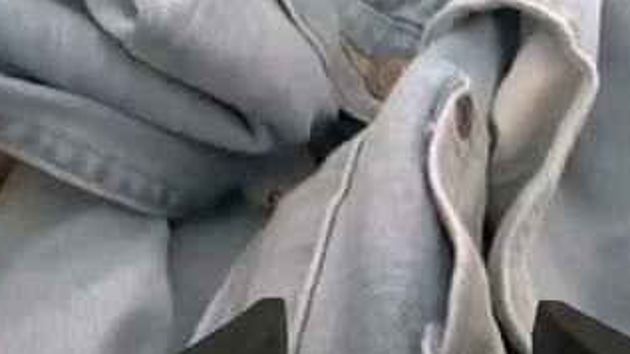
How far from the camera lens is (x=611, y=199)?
15.6 cm

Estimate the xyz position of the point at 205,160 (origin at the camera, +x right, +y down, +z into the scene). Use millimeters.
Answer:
(-28, -4, 170)

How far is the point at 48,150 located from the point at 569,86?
0.389 feet

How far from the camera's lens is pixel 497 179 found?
13.8 centimetres

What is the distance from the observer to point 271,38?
16.1 cm

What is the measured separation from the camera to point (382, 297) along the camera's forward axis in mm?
112

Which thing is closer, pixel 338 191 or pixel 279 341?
pixel 279 341

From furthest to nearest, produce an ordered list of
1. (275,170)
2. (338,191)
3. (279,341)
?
(275,170) → (338,191) → (279,341)

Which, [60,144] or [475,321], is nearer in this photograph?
[475,321]

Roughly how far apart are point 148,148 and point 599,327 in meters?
0.113

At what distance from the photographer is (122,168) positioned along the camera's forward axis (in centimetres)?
16.0

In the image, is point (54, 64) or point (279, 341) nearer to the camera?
point (279, 341)

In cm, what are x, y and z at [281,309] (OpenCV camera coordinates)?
(-0.5, 2.1, 10.0)

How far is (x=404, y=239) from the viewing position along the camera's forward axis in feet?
0.381

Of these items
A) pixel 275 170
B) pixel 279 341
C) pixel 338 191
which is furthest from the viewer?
pixel 275 170

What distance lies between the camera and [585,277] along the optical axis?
14.4 cm

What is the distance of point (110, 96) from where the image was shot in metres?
0.154

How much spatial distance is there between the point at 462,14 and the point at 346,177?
1.88 inches

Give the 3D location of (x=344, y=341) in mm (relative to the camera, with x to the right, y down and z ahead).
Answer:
(5, 29, 111)

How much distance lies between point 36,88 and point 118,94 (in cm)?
1.8

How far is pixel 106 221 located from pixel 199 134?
0.105 feet

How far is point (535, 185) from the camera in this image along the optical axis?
0.132 m
